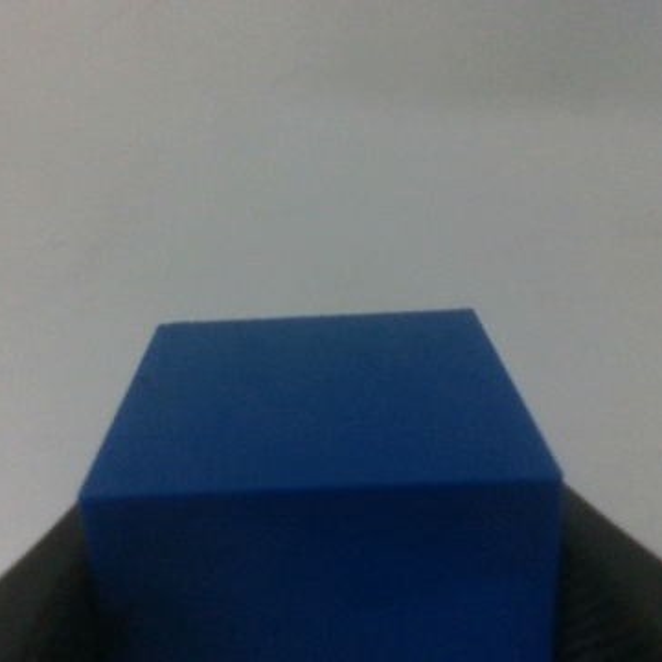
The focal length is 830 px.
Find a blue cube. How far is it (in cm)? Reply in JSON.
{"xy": [324, 488], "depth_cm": 10.3}
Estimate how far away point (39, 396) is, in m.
0.24
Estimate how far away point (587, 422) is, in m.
0.24
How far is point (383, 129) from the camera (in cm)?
21.7
